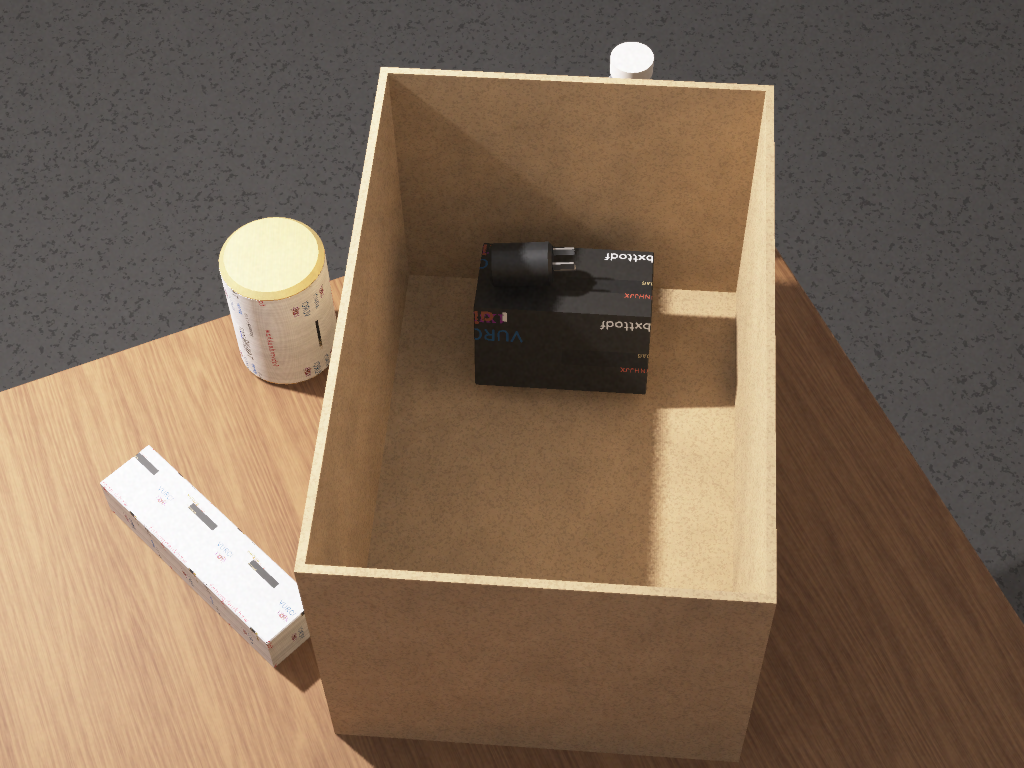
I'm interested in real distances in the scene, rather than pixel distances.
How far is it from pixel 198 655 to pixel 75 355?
1.075m

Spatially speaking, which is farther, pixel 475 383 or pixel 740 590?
pixel 475 383

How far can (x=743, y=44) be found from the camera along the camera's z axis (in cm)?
243.6

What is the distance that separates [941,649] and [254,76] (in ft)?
5.082

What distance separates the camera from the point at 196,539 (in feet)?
3.801

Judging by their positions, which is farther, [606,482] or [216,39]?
[216,39]

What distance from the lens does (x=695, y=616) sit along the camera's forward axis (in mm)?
941

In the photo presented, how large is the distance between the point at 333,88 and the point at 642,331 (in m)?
1.302

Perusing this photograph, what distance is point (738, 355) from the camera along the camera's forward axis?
1.244m

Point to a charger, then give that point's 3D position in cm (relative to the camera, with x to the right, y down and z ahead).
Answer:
(526,263), at (1.0, -8.3, 118.9)

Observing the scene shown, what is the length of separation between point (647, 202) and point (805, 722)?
0.379 meters

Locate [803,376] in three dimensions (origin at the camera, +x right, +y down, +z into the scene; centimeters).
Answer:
(21.4, -0.6, 127.0)

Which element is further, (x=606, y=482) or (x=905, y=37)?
(x=905, y=37)

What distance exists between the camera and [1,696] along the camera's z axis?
113.7cm

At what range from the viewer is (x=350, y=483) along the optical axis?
108.8cm

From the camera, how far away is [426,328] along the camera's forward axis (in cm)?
129.7

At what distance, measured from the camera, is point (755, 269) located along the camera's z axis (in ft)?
3.715

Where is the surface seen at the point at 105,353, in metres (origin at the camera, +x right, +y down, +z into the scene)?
(-0.506, -0.038, 2.151)
